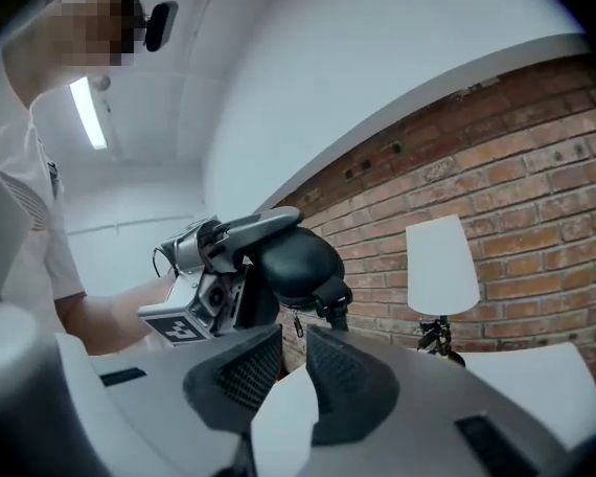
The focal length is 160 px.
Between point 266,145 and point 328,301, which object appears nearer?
point 328,301

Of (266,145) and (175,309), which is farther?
(266,145)

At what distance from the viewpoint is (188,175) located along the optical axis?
2.32m

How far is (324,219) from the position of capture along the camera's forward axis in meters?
0.68

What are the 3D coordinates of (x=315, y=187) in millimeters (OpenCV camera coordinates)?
(78, -231, 700)

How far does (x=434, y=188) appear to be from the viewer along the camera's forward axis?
35.1 centimetres

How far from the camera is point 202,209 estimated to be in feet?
7.75

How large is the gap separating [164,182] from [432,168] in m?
3.15

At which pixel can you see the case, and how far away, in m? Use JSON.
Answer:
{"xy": [295, 262], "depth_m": 0.127}

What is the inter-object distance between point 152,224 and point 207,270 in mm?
2714

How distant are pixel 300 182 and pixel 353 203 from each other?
0.26 m

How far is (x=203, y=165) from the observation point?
222.7 cm

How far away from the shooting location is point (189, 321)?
109mm

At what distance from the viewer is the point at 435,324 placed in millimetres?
270

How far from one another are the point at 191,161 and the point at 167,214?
1.07m

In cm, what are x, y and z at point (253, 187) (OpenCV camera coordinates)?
(-25.3, -29.2, 86.7)

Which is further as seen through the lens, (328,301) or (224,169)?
(224,169)

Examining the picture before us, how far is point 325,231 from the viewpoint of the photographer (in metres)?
0.68
